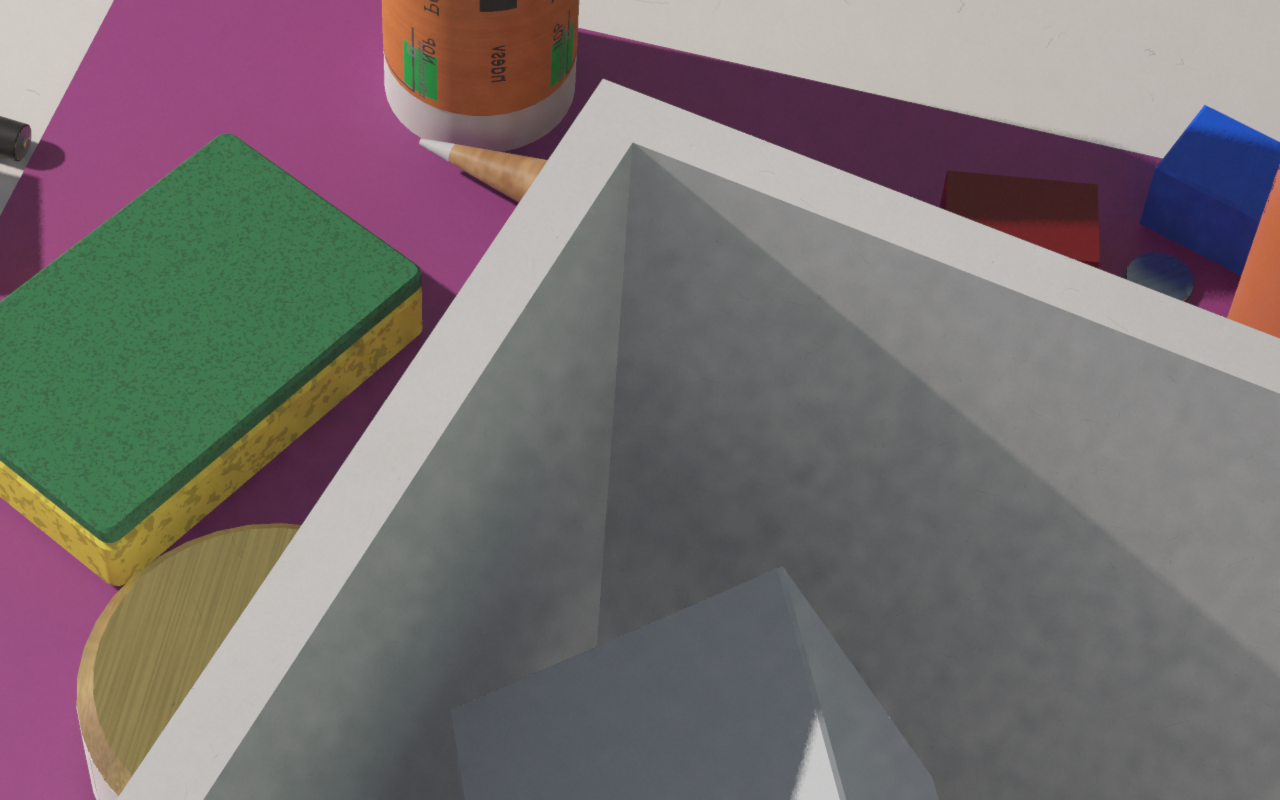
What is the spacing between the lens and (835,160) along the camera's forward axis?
783mm

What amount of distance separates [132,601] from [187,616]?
0.043 feet

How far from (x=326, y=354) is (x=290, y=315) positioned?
0.015 m

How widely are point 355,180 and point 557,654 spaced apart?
0.225 metres

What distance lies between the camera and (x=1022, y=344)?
1.579 ft

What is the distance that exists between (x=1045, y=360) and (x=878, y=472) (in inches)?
2.13

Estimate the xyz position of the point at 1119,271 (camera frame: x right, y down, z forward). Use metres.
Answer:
(0.128, -0.034, 0.764)

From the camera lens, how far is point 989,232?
48.0 cm

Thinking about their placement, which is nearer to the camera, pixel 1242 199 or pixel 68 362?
pixel 68 362

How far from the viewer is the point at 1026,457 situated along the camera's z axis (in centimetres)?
50.3

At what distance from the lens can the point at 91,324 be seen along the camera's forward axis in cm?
70.4

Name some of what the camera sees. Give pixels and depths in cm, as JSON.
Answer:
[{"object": "sponge", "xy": [187, 352], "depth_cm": 70.1}]

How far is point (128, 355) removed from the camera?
699 mm

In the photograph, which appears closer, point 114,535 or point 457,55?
point 114,535

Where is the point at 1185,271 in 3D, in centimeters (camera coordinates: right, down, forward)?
(14.5, -3.4, 76.3)

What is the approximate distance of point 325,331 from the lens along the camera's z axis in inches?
27.82

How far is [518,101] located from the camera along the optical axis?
0.765 m

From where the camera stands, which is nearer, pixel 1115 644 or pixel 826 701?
pixel 826 701
